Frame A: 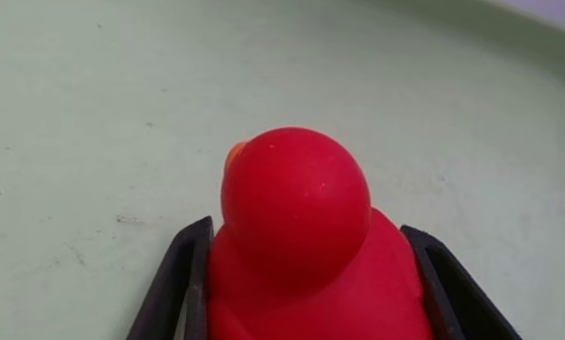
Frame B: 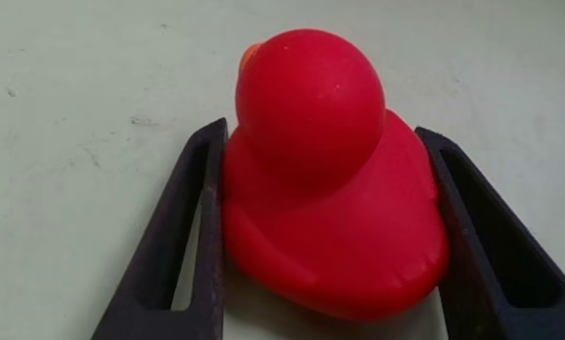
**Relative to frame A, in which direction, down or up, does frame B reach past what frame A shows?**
down

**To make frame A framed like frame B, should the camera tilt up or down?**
down

